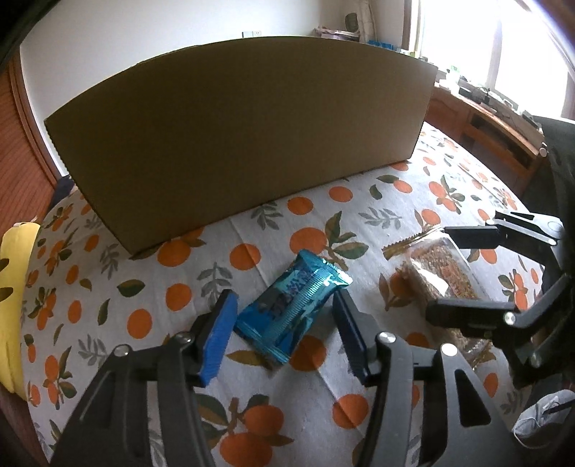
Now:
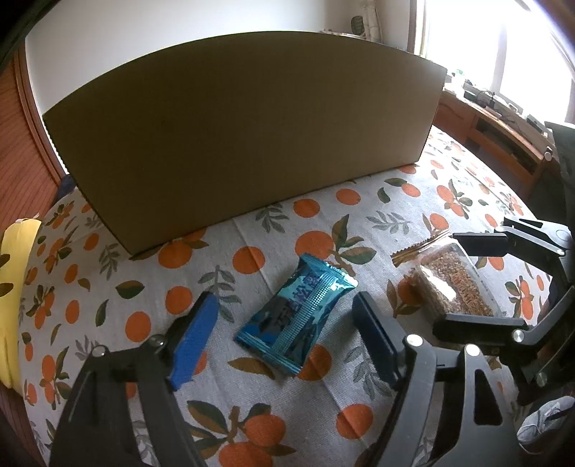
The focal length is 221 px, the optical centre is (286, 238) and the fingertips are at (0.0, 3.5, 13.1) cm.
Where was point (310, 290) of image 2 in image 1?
[303, 284]
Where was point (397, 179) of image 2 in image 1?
[389, 176]
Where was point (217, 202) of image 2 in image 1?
[215, 201]
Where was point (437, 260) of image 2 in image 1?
[428, 254]
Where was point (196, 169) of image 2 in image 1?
[195, 170]
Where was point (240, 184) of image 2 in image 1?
[236, 184]
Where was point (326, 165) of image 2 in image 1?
[320, 164]
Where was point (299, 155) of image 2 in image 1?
[293, 155]
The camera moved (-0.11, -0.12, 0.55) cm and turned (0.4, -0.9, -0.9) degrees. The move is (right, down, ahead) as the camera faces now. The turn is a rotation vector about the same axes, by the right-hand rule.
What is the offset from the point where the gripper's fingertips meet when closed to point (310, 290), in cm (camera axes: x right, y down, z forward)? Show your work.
Match in image 1: (303, 284)
Lens distortion: small
Without the rotation = (303, 284) rotated by (-0.4, 0.9, 0.9) degrees = (306, 286)
Shift in x = 306 - 310 = -4 px, too small to triangulate
Depth by eye: about 11.2 cm
Right of the camera = (x - centre x) * depth / focal length = (310 - 286) * 11.2 / 221 = 1.2 cm
Down from the camera = (y - centre y) * depth / focal length = (290 - 238) * 11.2 / 221 = 2.6 cm
Offset = (right, down, depth) - fingertips = (1.2, 2.6, 11.2) - (0.0, 3.5, 13.1) = (1.2, -0.9, -1.9) cm
Between the fingers? maybe
